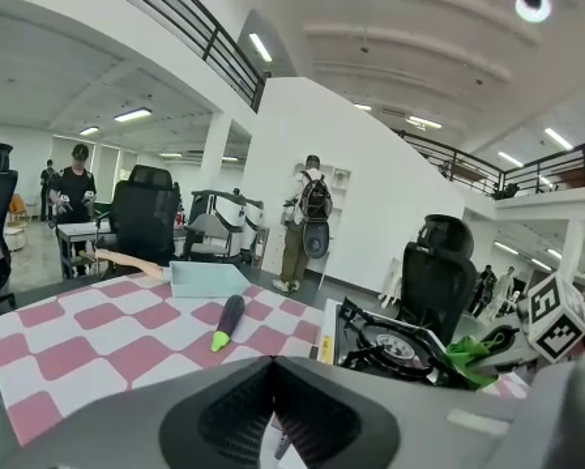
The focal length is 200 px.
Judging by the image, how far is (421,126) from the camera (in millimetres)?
5891

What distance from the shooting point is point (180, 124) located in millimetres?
3730

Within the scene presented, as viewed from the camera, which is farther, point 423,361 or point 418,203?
point 418,203

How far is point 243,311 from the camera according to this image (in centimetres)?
37.4

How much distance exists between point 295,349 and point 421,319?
31.50 inches

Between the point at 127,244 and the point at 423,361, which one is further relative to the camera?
the point at 127,244

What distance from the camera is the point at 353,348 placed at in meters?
0.244

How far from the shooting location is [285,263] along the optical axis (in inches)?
100.59

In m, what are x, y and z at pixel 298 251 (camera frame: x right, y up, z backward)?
(0.076, -0.215, -2.512)

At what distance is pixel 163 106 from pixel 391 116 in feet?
22.106

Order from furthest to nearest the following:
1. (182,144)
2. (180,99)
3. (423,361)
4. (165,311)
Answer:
(182,144) > (180,99) > (165,311) > (423,361)

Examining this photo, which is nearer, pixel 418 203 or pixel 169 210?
pixel 169 210

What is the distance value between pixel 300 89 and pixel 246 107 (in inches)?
41.60

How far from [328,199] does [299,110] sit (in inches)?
82.40

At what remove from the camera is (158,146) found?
187.99 inches

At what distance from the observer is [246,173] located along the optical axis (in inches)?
140.50

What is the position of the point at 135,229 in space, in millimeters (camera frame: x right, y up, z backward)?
(-1176, 73, -1225)

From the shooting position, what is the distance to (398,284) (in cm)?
278.1

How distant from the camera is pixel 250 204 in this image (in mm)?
3039

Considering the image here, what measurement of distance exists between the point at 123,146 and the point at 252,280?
213.55 inches

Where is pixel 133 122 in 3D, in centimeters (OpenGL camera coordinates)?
(-354.8, 275.6, -348.1)

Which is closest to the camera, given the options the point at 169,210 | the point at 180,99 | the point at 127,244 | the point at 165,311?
the point at 165,311

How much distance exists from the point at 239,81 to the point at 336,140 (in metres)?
2.110
